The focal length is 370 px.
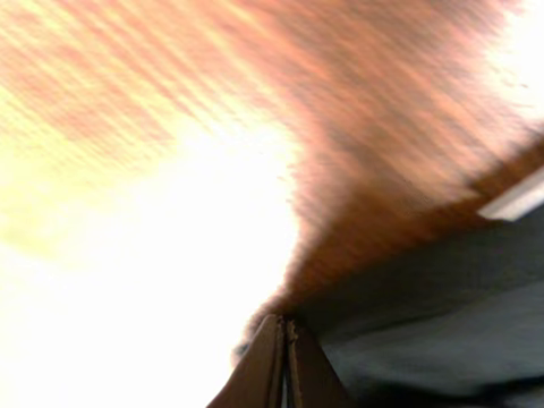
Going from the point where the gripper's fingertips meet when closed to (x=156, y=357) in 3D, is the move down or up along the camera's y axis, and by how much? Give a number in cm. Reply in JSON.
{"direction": "down", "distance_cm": 2.0}

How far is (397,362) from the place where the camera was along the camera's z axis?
0.334 feet

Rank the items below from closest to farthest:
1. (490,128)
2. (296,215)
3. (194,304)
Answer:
(490,128), (296,215), (194,304)

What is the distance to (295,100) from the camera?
3.06 inches

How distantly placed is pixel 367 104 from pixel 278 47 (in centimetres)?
2.1

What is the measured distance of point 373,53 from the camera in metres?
0.070

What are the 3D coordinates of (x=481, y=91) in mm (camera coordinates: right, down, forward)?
(39, -21, 67)

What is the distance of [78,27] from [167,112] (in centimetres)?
2.6

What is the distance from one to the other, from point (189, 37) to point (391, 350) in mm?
94

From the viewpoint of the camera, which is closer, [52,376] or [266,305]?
[266,305]

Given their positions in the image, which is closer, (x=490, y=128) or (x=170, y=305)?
(x=490, y=128)

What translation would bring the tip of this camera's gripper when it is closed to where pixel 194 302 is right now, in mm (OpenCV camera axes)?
(-27, -4, 18)

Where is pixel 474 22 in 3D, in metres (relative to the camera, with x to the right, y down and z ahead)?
(0.036, -0.032, 0.063)

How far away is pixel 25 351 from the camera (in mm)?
153

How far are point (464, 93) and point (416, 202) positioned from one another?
0.024m

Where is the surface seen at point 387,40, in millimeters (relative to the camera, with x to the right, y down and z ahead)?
(22, -31, 68)

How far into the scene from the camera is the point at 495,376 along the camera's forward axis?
0.096 m

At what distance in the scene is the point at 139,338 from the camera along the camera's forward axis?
0.422 ft

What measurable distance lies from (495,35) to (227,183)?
6.3cm

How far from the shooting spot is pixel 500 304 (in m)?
0.085

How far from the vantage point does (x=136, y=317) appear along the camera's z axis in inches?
4.89

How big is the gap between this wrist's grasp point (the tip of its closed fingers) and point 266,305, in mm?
13

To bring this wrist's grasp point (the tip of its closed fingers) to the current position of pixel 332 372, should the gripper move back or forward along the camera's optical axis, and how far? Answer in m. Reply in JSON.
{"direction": "back", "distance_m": 0.030}

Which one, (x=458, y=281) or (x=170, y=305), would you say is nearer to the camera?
(x=458, y=281)

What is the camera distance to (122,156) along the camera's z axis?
9.6 centimetres

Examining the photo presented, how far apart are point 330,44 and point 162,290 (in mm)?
85

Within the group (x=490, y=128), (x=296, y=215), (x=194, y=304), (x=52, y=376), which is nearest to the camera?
(x=490, y=128)
